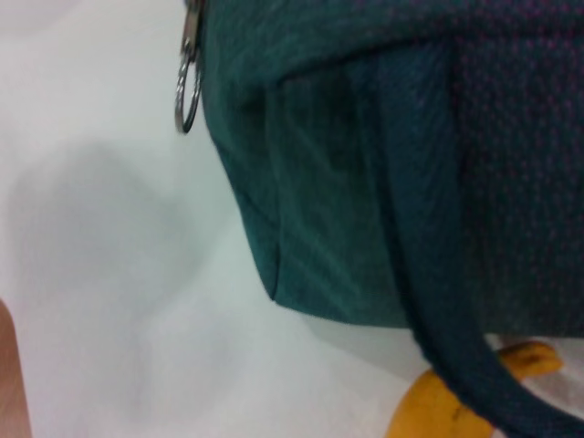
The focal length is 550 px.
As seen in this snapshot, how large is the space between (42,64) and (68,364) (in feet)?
0.669

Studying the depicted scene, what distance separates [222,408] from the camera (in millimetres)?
278

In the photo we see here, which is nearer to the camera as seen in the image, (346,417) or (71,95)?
(346,417)

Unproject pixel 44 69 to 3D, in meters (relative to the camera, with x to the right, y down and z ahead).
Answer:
(-0.171, -0.102, 0.376)

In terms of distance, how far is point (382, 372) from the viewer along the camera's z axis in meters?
0.267

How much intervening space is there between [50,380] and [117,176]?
122mm

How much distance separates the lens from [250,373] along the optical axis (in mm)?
279

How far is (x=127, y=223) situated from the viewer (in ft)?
1.068

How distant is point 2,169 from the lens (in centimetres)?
35.5

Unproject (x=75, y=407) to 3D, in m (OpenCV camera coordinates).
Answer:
(-0.119, 0.100, 0.298)

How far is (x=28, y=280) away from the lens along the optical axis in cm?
33.1

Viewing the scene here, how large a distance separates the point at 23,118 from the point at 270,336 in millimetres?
224

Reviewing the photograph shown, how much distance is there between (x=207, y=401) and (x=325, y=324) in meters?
0.071

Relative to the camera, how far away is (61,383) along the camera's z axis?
0.304 metres

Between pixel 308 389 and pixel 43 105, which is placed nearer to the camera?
pixel 308 389

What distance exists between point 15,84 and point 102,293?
16.8cm

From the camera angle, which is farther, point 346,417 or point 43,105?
point 43,105

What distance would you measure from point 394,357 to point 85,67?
27.0cm

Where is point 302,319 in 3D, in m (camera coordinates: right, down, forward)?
(0.002, 0.051, 0.283)

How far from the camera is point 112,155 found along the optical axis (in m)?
0.344

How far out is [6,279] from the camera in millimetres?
338
